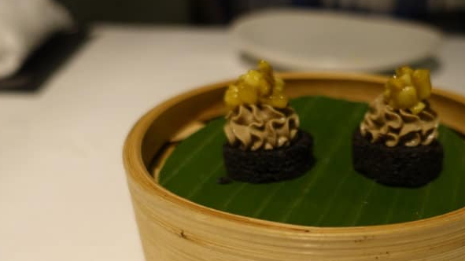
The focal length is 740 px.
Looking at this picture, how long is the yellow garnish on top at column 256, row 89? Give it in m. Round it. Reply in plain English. Taking its longest dimension, the yellow garnish on top at column 256, row 89 measures about 0.03 metres.
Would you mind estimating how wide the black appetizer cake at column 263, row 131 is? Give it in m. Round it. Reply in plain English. The width of the black appetizer cake at column 263, row 131 is 0.04 metres.
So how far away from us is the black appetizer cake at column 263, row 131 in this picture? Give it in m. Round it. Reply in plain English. The black appetizer cake at column 263, row 131 sits 0.35 metres from the camera.
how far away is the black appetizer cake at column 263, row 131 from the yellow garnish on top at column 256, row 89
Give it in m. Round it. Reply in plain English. The yellow garnish on top at column 256, row 89 and the black appetizer cake at column 263, row 131 are 0.02 metres apart.
